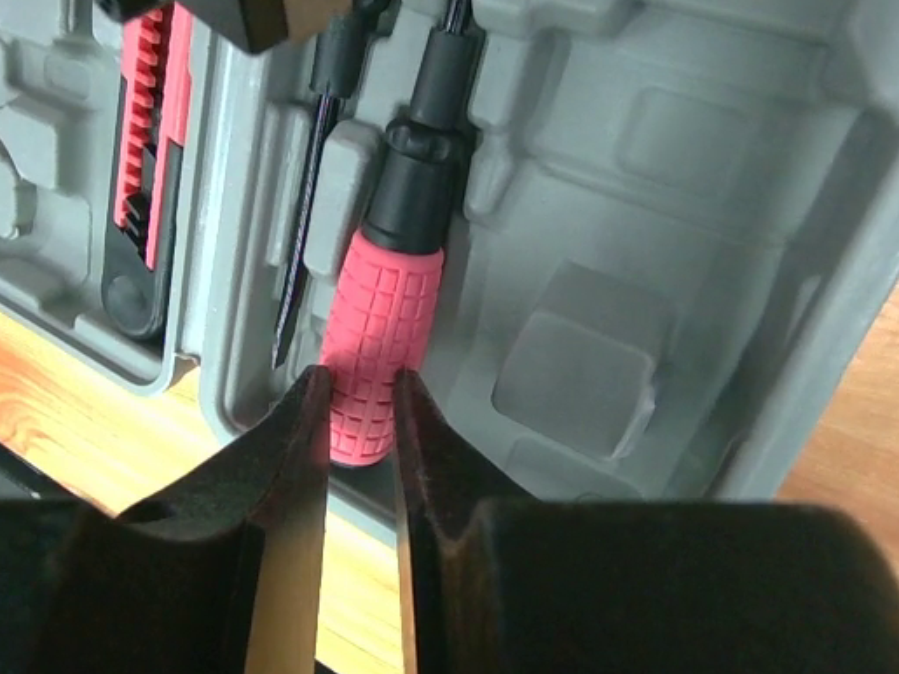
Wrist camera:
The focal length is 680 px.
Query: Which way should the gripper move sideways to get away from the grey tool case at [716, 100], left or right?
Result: left
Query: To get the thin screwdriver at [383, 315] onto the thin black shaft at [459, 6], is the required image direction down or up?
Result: up
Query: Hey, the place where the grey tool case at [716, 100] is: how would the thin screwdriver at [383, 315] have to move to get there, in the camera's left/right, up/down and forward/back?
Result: 0.056 meters to the right / 0.037 meters up / 0.021 meters back
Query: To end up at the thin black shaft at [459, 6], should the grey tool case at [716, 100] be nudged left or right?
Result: left
